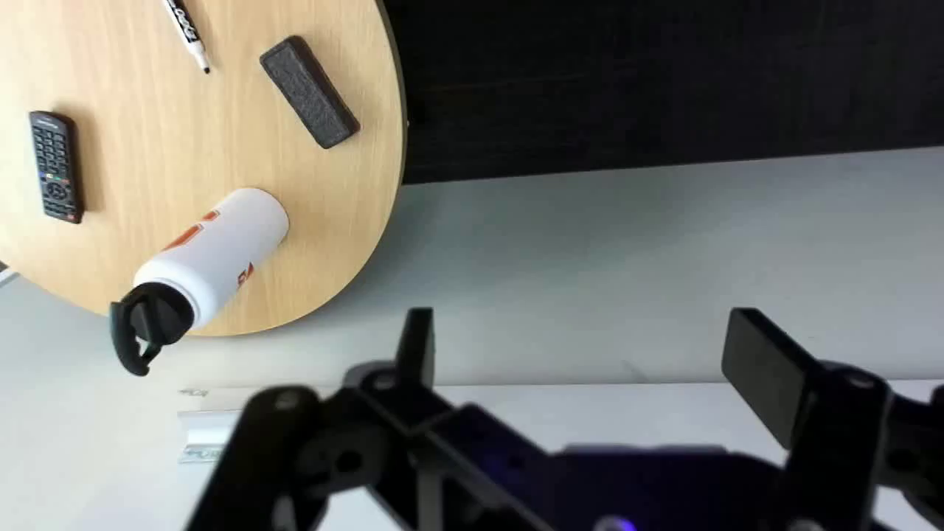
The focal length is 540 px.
**To tow the duster located at column 310, row 91 farther from the remote control located at column 54, row 166, which way should the robot drag it, left or right?**
right

**Counting pixel columns from the left edge, does the duster located at column 310, row 91 sit in a higher-numbered column than the remote control located at column 54, row 166?**
yes

**If the two vertical halves of the frame changed places, would the upright white bottle located at column 222, row 251 be found to the right of the centre line?**
yes

**With y growing downward, would a filter keeping objects whose y is greater than the y of the upright white bottle located at column 222, row 251 keep the duster located at column 310, row 91?**
no

**Between the uncapped marker pen located at column 186, row 30 and the image centre, which has the larger pixel x-coordinate, the object or the centre?**
the centre

